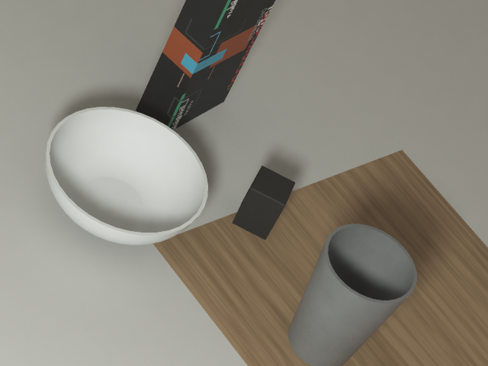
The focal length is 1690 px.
[request] Along the viewing direction, how far away is the cup located at (342, 310), in cm?
[reply] 135 centimetres.
[request] Distance of the cup located at (342, 310) relative to the bowl located at (124, 175), in cm?
[reply] 25 centimetres.
[request] Give me the depth of the block located at (264, 203). I need it in cm.
[reply] 146 centimetres.
[request] How much distance separates the camera from the bowl located at (124, 175), in cm?
[reply] 147 centimetres.
[request] Depth estimate for the surface at (194, 4), please. I need it in cm.
[reply] 144 centimetres.
